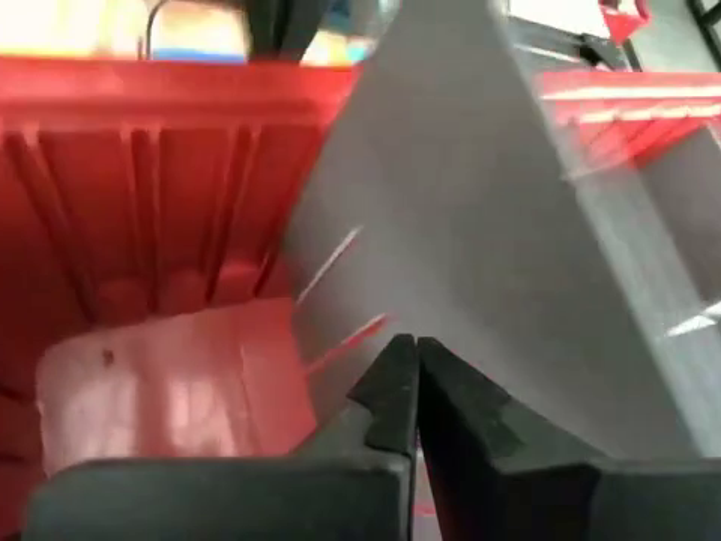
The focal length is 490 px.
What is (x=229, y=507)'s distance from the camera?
0.036 meters

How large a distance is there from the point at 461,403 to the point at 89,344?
0.281 meters

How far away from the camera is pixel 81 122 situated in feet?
0.472

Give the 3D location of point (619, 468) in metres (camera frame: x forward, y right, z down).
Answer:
(0.035, 0.019, 0.014)

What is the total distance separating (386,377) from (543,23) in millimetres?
657

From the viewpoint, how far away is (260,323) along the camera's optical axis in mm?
332

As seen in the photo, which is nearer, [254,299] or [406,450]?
[406,450]

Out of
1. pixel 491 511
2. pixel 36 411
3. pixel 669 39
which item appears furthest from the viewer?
pixel 669 39

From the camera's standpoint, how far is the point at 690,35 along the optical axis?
2.592 m

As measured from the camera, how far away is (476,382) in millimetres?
80

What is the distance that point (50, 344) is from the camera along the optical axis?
10.95 inches

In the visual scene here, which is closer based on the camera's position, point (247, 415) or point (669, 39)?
point (247, 415)

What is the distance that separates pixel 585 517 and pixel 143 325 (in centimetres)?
30.9

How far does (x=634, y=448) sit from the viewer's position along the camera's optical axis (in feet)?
0.328

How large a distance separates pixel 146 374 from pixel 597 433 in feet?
0.863

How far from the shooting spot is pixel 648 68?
2.287 meters

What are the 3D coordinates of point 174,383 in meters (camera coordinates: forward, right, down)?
(0.300, -0.113, 0.069)
